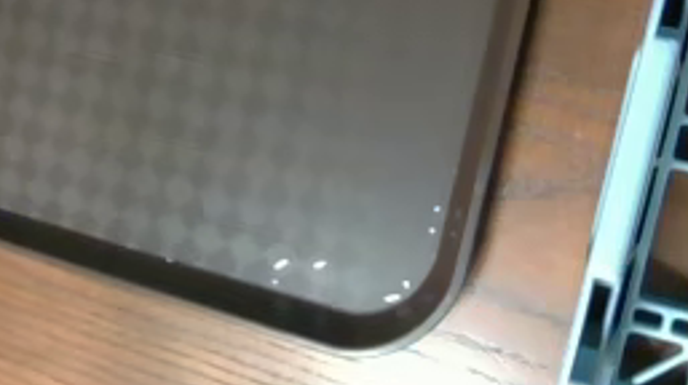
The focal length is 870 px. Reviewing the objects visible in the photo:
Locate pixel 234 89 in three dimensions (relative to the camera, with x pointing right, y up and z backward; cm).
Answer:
(-4.6, 4.4, -37.0)

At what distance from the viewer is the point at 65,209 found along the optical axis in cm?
40.1

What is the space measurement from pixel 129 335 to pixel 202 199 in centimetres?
7.5

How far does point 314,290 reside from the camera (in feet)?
1.188

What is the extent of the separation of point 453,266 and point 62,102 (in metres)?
0.195

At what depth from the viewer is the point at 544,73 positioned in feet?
1.080

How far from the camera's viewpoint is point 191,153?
14.88 inches

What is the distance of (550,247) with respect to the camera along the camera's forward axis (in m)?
0.333

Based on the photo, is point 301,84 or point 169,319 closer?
point 301,84

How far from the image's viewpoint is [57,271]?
0.409m

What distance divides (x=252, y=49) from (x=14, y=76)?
12.2 centimetres

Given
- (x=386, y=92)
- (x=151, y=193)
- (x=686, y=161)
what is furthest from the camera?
(x=151, y=193)

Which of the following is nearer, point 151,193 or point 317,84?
point 317,84

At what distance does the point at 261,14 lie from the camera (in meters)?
0.364

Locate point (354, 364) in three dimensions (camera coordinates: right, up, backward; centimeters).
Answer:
(0.5, -7.2, -36.2)

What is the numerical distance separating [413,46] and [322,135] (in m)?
0.052

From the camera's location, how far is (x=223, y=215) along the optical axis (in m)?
0.374

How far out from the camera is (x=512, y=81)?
13.10 inches

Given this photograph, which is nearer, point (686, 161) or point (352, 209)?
point (686, 161)

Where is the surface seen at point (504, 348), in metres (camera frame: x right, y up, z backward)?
(0.063, -0.062, -0.341)

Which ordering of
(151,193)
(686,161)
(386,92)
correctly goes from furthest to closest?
(151,193)
(386,92)
(686,161)

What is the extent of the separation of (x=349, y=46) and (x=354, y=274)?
9.2 centimetres

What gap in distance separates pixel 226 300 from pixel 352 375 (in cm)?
6.2
